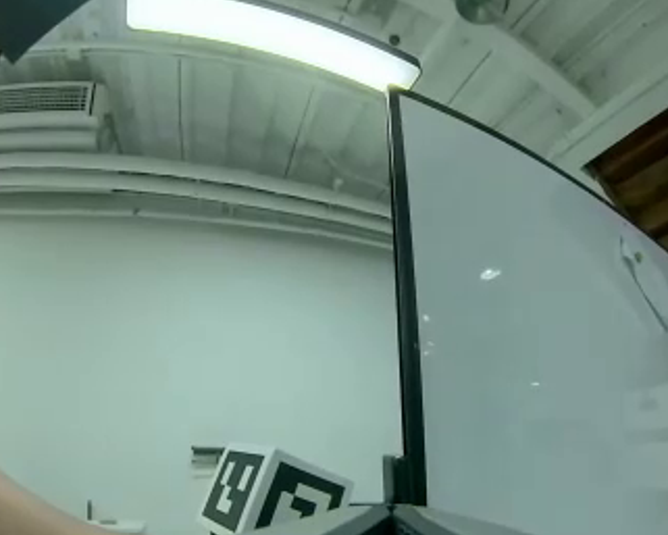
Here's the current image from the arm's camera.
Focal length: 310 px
So how far away from us is the point at (583, 506) in this picture?
Options: 0.9 feet | 3.7 feet | 0.4 feet | 1.8 feet
0.9 feet

Estimate the camera's range to the point at (315, 304).
Options: 7.2 feet | 15.9 feet
7.2 feet

Report the point-to-point distance between the point at (583, 506) and the point at (313, 71).
Options: 12.8 feet | 8.5 feet | 5.7 feet | 3.8 feet
5.7 feet

